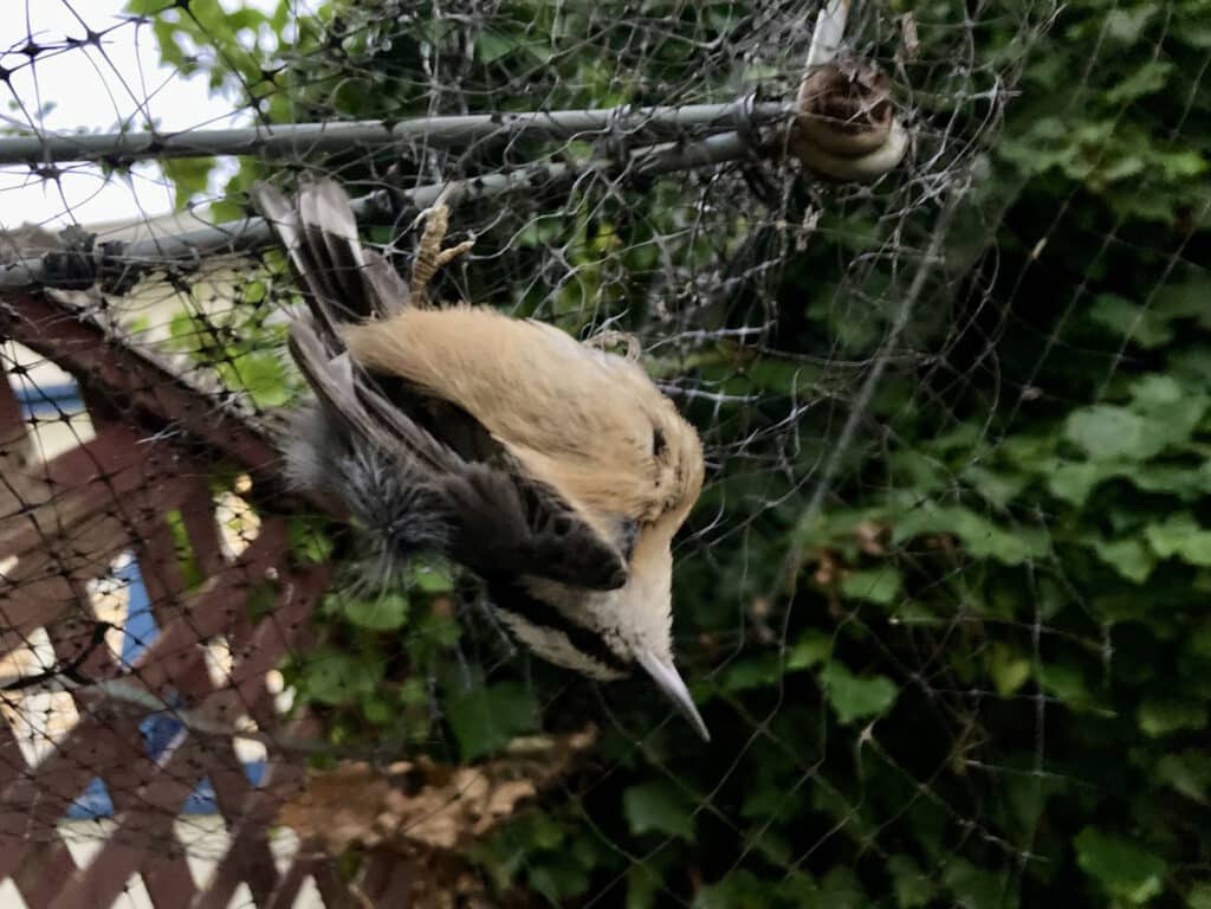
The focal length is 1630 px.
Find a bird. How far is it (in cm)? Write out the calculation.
Pixel: (490, 445)
Edge pixels: (252, 193), (707, 730)
Size in pixels = sqrt((707 - 252)^2 + (730 - 193)^2) = 704 px
Actual size: about 11.0 cm
Distance = focal length * actual size / size in pixels = 1630 * 11.0 / 704 = 25.5 cm
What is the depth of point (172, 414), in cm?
28.4
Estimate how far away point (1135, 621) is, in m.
0.314
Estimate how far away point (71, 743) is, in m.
0.296
